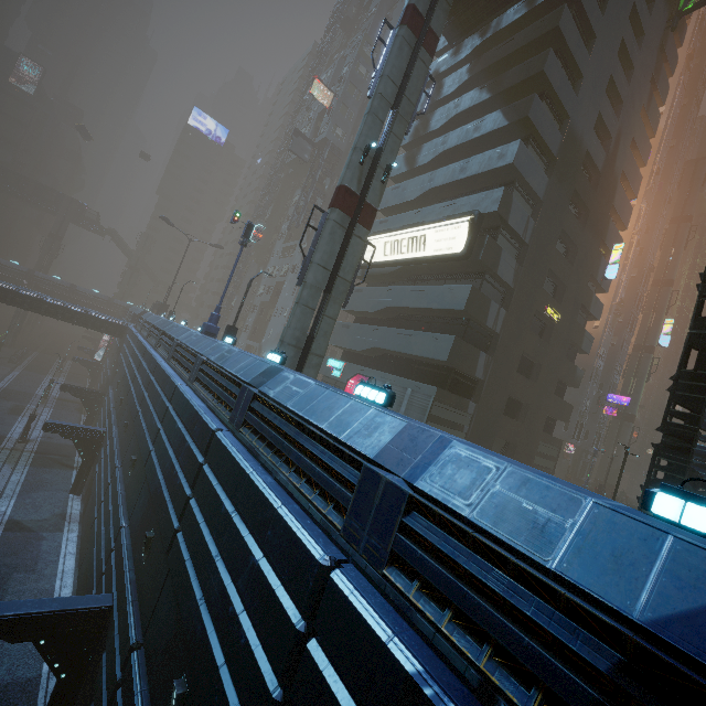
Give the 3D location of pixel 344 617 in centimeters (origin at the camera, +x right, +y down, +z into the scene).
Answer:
(-10, 329, 439)

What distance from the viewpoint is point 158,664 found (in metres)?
8.29

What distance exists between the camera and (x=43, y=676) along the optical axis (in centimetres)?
1339

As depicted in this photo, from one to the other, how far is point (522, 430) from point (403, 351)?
10850 millimetres

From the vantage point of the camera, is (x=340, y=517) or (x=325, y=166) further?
(x=325, y=166)

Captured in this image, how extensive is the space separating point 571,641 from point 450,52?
37.8 metres

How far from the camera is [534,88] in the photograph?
21812 millimetres

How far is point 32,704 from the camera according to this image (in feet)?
40.8

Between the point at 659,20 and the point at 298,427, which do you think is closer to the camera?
the point at 298,427

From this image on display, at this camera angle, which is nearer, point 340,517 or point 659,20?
point 340,517

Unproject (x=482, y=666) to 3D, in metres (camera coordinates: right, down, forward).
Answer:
(1.28, 3.10, 3.48)

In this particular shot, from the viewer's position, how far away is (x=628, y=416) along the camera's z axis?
1724 inches

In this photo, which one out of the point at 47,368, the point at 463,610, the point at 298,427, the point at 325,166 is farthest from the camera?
the point at 47,368

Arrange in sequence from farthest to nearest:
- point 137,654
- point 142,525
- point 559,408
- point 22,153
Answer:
point 22,153, point 559,408, point 142,525, point 137,654

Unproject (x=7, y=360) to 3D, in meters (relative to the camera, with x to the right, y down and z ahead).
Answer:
(-52.35, 1.09, 53.44)

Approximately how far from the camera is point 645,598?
2939mm

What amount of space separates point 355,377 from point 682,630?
22094 mm

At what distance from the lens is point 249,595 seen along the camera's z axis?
6.05 meters

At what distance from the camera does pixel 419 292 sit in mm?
22484

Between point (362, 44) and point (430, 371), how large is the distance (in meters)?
47.2

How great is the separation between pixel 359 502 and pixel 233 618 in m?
3.33

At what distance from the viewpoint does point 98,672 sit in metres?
10.6

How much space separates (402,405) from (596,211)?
21.7 metres
